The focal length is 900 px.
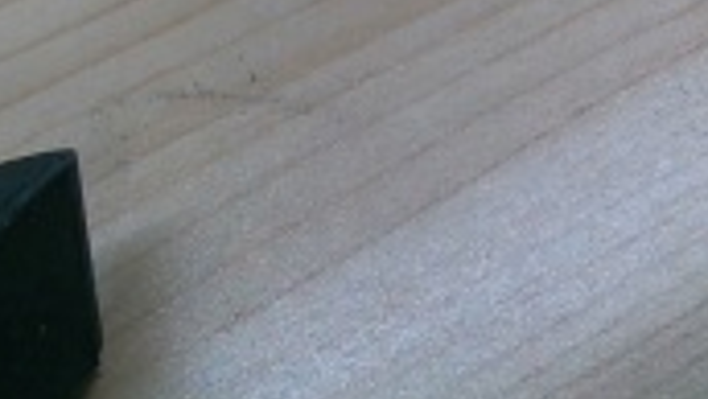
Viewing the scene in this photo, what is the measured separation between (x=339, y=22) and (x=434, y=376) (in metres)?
0.058

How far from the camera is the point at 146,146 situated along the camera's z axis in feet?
0.452

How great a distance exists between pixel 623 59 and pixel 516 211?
3.1 cm

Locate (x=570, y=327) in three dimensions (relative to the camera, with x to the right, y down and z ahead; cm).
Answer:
(3.0, 1.7, 12.2)

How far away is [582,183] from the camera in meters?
0.129

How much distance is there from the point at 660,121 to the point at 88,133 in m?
0.087

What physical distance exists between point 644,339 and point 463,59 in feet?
0.165

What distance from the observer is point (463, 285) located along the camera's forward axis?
125 millimetres

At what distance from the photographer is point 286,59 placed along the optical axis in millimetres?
141

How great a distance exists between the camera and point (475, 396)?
0.393ft

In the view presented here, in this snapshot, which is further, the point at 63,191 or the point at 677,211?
the point at 677,211

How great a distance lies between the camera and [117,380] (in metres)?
0.125

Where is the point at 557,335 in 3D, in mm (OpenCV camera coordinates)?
(28, 18, 122)

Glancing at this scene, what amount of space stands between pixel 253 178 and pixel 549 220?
44mm

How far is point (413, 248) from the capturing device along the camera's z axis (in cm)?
12.8

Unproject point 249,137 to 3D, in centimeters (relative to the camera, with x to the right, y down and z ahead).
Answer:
(-1.6, -1.0, 13.7)

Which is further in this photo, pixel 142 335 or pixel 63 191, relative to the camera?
pixel 142 335

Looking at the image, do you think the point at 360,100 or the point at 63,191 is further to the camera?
the point at 360,100

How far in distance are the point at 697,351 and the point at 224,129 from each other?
0.075m

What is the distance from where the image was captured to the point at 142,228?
0.133m

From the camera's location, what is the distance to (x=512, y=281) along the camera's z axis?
12.5 cm
